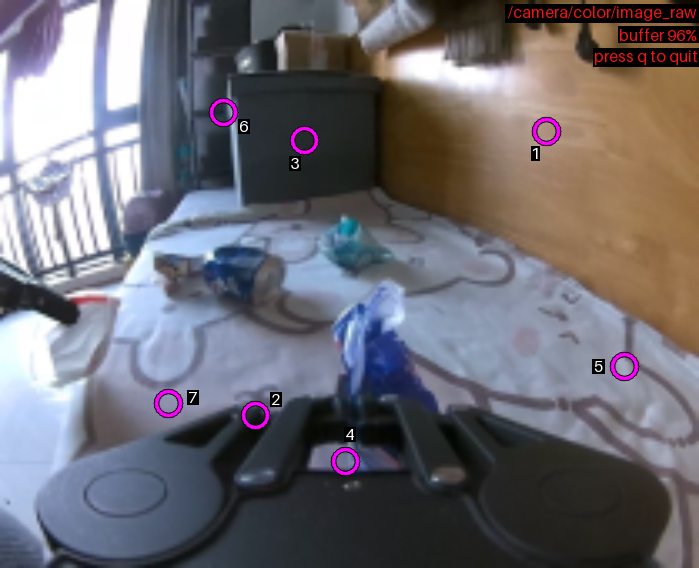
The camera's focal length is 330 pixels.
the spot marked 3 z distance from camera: 70.1 centimeters.
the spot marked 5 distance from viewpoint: 23.6 centimeters.
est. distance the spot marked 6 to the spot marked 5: 155.5 centimeters.
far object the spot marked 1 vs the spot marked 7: The spot marked 1.
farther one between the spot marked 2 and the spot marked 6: The spot marked 6.
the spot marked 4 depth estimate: 19.0 centimeters.
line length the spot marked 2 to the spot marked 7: 20.0 centimeters.
